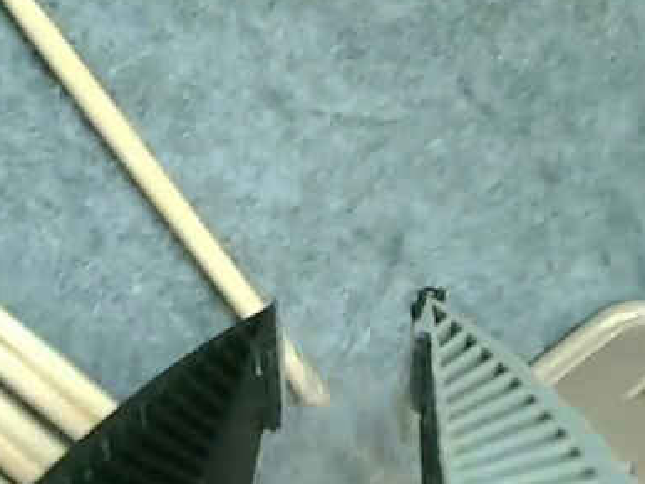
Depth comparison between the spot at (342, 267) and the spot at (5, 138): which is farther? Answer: The spot at (342, 267) is the farther one.
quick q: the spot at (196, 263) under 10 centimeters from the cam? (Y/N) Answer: N
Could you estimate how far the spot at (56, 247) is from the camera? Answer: The camera is 16.4 centimeters from the spot at (56, 247).
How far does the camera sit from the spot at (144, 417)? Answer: About 10.1 centimeters.
